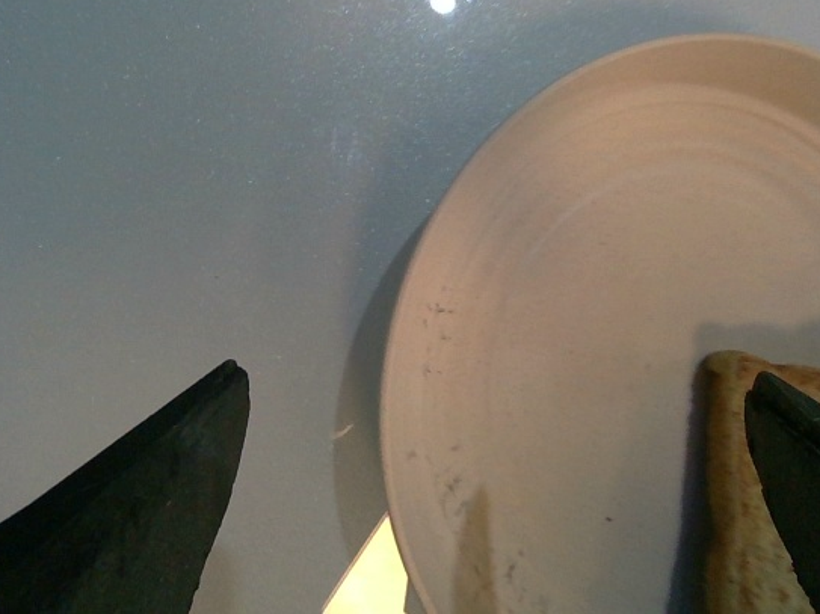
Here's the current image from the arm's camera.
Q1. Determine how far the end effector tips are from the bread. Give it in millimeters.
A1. The Euclidean distance from the gripper fingertips to the bread is 129 millimeters.

